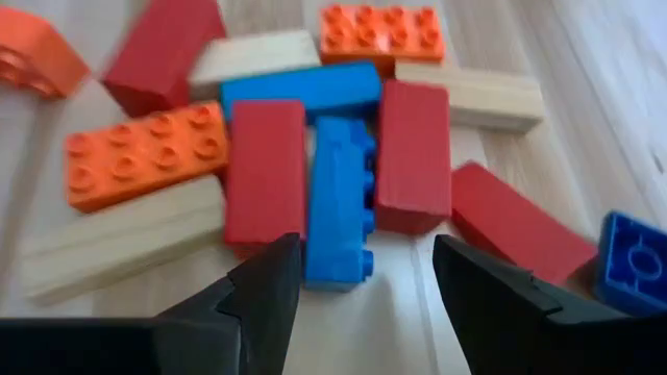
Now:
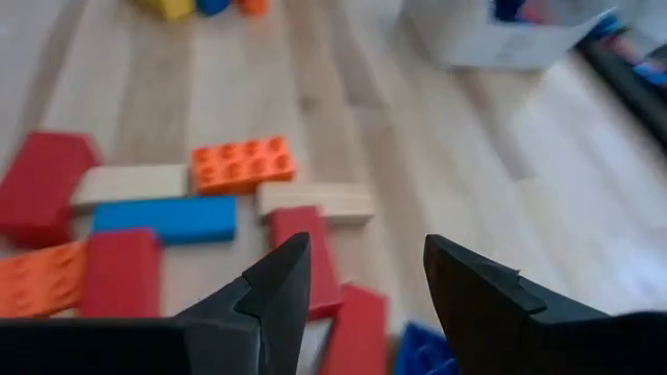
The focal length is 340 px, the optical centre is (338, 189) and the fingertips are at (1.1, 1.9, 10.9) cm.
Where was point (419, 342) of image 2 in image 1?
[629, 239]
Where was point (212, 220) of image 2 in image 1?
[350, 91]
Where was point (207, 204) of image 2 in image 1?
[344, 74]
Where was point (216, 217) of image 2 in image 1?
[354, 88]
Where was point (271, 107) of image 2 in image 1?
out of view
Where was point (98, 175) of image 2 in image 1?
[219, 47]
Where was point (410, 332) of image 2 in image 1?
[617, 226]
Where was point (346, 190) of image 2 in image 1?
[507, 81]
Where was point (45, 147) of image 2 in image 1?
[172, 6]
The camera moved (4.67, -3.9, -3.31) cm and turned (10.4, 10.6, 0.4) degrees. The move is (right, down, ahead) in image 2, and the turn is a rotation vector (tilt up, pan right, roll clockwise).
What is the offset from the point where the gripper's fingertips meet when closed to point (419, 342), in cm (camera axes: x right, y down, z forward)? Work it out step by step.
In image 1: (629, 239)
Lens distortion: small
With the camera's turn undone = (629, 239) rotated by (-10.4, -10.6, -0.4) degrees = (543, 292)
Shift in x = 543 - 419 = 124 px
Pixels from centre = 543 - 338 = 205 px
Depth = (focal length * move right - pixels from centre * move ahead) / shift = (340 * 4.67 - 205 * (-3.31)) / 124 = (1587.8 - (-678.55)) / 124 = 2266.35 / 124 = 18.3 cm
Right of the camera = (x - centre x) * depth / focal length = (419 - 338) * 18.3 / 340 = 4.4 cm
Down from the camera = (y - centre y) * depth / focal length = (342 - 189) * 18.3 / 340 = 8.2 cm
Offset = (right, down, depth) - fingertips = (4.4, 8.2, 18.3) - (1.1, 1.9, 10.9) = (3.3, 6.3, 7.4) cm
Would closing now pinch that exact spot? no
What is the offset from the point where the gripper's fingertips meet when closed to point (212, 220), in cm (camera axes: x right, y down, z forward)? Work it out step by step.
In image 1: (350, 91)
Lens distortion: small
With the camera's turn undone = (350, 91) rotated by (-10.4, -10.6, -0.4) degrees = (287, 155)
Shift in x = 287 - 212 = 75 px
Pixels from centre = 287 - 338 = -51 px
Depth = (focal length * move right - pixels from centre * move ahead) / shift = (340 * 4.67 - (-51) * (-3.31)) / 75 = (1587.8 - 168.81) / 75 = 1418.99 / 75 = 18.9 cm
Right of the camera = (x - centre x) * depth / focal length = (212 - 338) * 18.9 / 340 = -7.0 cm
Down from the camera = (y - centre y) * depth / focal length = (220 - 189) * 18.9 / 340 = 1.7 cm
Offset = (right, down, depth) - fingertips = (-7.0, 1.7, 18.9) - (1.1, 1.9, 10.9) = (-8.1, -0.2, 8.0) cm
Would closing now pinch that exact spot? no
